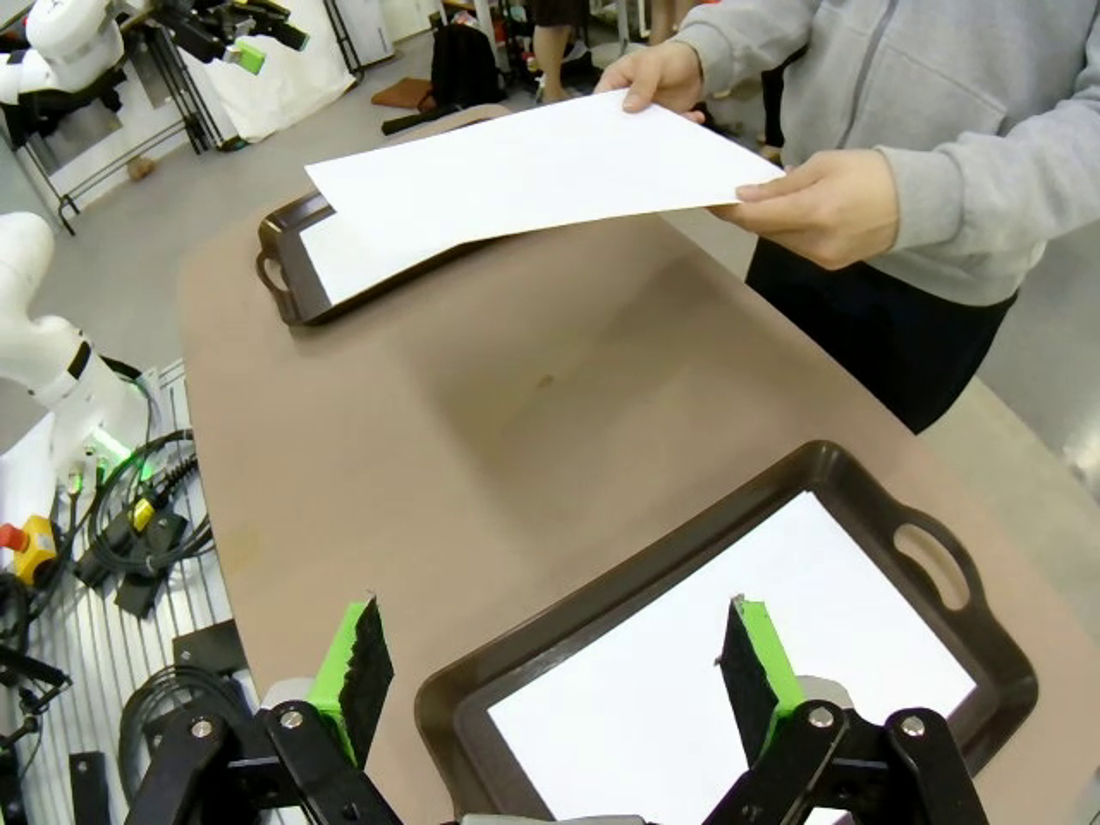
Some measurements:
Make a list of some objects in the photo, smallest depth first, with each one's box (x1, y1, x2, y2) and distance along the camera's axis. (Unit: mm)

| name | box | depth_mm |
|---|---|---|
| brown tray | [416, 442, 1038, 818] | 392 |
| brown tray | [256, 105, 509, 327] | 759 |
| black backpack | [431, 24, 505, 108] | 2638 |

